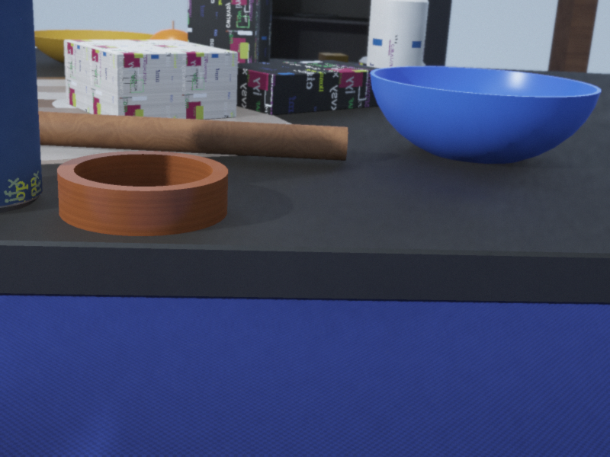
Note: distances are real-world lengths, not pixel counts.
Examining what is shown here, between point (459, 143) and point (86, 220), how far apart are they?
292mm

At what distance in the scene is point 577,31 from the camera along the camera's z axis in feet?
8.996

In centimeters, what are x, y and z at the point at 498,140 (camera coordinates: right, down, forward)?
(14.0, -6.4, 57.0)

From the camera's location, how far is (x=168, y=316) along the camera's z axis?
6.857 ft

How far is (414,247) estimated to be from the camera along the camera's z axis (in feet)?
1.344

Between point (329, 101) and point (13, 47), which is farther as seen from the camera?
point (329, 101)

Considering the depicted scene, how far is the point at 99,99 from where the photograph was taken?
0.701m

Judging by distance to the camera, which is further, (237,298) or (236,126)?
(236,126)

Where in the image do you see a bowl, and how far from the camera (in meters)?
[482,115], 0.555 meters

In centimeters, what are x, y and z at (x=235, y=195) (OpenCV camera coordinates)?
(-4.3, -2.1, 48.7)

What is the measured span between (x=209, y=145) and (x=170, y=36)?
406 mm

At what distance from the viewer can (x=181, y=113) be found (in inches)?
27.90

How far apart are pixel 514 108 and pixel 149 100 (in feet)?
1.032

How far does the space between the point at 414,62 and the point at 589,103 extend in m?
0.349

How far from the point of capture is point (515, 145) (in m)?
0.576

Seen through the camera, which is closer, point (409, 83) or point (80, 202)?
point (80, 202)

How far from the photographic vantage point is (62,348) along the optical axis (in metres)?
1.885

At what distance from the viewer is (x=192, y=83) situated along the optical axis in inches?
27.82
